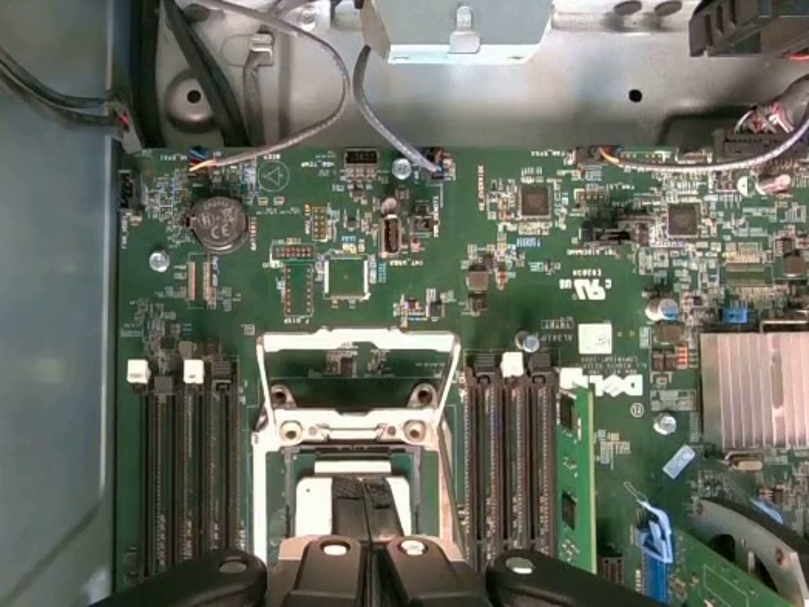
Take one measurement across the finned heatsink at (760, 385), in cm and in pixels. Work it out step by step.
Physical span ≈ 4.3 cm
Edge pixels: (760, 332), (762, 448)
Apparent span = √((762 - 760)² + (448 - 332)²) = 116 px
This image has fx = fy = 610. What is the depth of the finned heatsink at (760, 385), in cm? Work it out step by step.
Depth = focal length × physical span / apparent span = 610 × 4.3 / 116 = 22.6 cm
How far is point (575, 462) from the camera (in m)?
0.212
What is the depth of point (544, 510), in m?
0.228
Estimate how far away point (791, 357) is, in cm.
22.7
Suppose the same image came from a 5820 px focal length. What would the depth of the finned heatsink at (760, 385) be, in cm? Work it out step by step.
Depth = focal length × physical span / apparent span = 5820 × 4.3 / 116 = 215.7 cm
